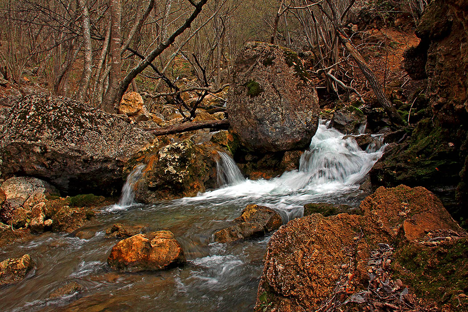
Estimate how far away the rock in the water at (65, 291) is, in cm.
272.3
